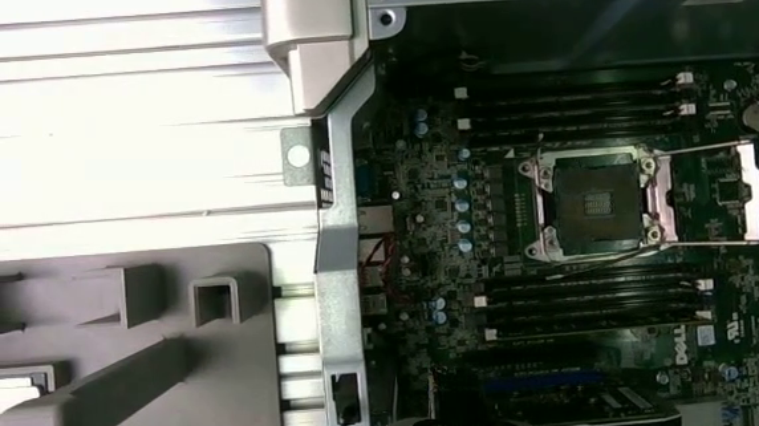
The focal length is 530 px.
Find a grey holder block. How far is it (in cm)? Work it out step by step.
Pixel: (130, 291)
Edge pixels: (116, 267), (119, 324)
Size in pixels = √((119 − 116)² + (324 − 267)²) = 57 px
Physical size ≈ 3.5 cm
Distance = focal length × physical size ÷ size in pixels = 530 × 3.5 ÷ 57 = 32.5 cm
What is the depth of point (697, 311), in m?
0.34
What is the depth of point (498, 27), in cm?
24.6
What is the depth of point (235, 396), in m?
0.36
